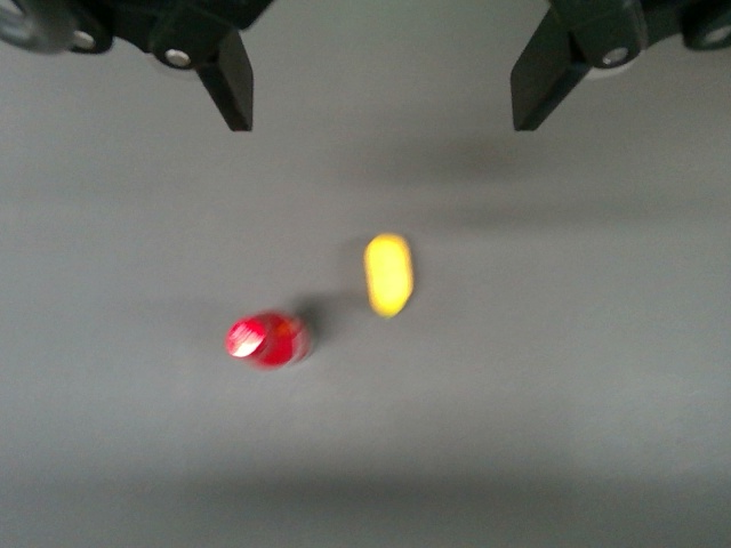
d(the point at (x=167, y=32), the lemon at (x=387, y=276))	14.7 in
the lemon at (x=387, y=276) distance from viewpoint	17.7 in
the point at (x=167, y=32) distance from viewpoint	3.4 in
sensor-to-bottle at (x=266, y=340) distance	13.3 in
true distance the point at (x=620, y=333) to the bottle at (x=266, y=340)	14.7 in
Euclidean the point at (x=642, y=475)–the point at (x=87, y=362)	24.0 in
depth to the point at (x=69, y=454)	18.9 in
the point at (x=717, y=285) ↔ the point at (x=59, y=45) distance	23.2 in
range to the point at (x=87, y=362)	19.5 in
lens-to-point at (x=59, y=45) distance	3.6 in
